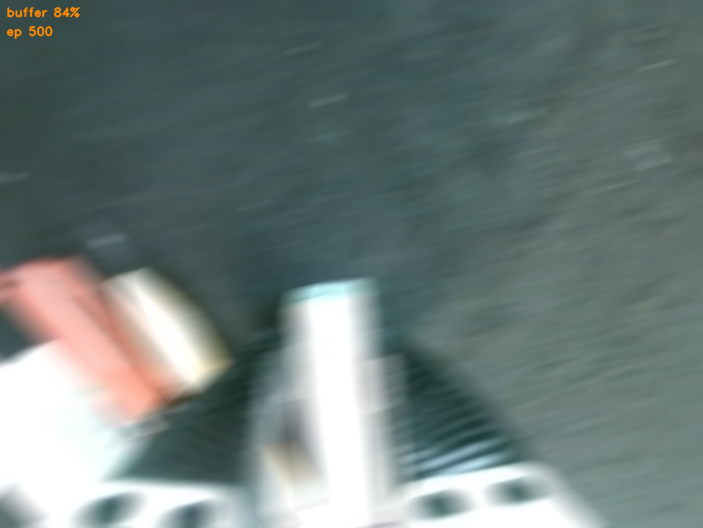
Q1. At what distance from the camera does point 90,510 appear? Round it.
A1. 7 cm.

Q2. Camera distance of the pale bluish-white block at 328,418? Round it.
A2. 13 cm.

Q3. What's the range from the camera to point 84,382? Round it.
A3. 13 cm.

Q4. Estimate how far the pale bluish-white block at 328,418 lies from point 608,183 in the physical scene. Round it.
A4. 10 cm.

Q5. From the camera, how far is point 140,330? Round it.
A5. 12 cm.

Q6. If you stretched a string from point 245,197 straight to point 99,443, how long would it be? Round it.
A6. 7 cm.

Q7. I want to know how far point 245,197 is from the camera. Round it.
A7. 12 cm.

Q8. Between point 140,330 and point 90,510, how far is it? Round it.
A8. 5 cm.

